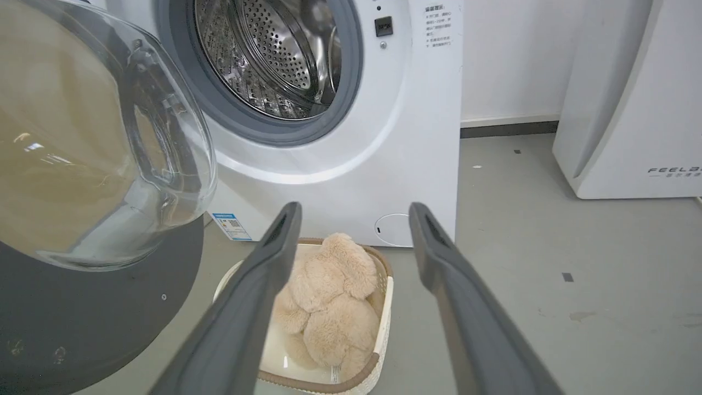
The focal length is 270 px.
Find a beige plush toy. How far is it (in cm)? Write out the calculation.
Position in the image: (325, 314)
Endpoints: (308, 367), (354, 242)
Size in pixels = √((354 − 308)² + (367 − 242)²) = 133 px
Physical size ≈ 23.9 cm
Depth = focal length × physical size / size in pixels = 270 × 23.9 / 133 = 48.5 cm
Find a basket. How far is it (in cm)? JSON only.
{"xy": [369, 377], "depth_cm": 36.0}
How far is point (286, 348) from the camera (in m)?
0.513
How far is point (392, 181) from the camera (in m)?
0.503
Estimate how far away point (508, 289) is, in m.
0.536
